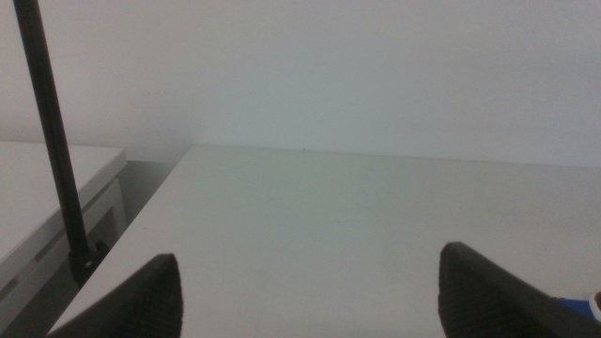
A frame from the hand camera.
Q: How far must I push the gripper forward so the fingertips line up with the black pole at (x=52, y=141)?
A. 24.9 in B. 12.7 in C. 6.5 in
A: B. 12.7 in
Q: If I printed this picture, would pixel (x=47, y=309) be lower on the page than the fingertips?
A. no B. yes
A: B. yes
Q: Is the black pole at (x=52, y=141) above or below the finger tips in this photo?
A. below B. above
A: B. above
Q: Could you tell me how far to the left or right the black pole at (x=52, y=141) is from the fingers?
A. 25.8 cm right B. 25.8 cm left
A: B. 25.8 cm left
